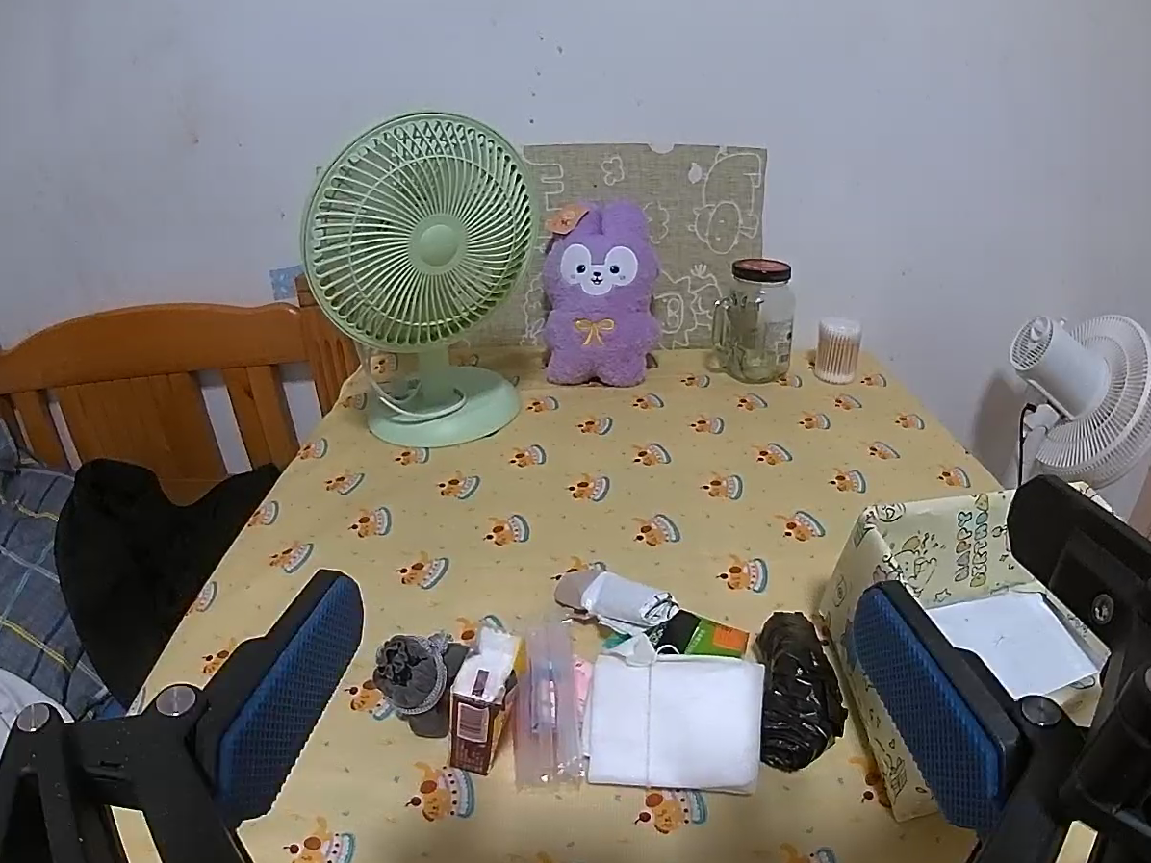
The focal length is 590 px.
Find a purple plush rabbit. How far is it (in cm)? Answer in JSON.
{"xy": [601, 269], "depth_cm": 68.0}
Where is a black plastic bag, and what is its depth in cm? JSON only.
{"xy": [804, 703], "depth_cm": 27.1}
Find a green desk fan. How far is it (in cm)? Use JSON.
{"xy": [419, 221], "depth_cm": 45.1}
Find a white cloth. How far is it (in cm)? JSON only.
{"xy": [676, 721], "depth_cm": 26.3}
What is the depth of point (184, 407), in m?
0.781
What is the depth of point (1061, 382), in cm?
66.5
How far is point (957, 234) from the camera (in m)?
0.754
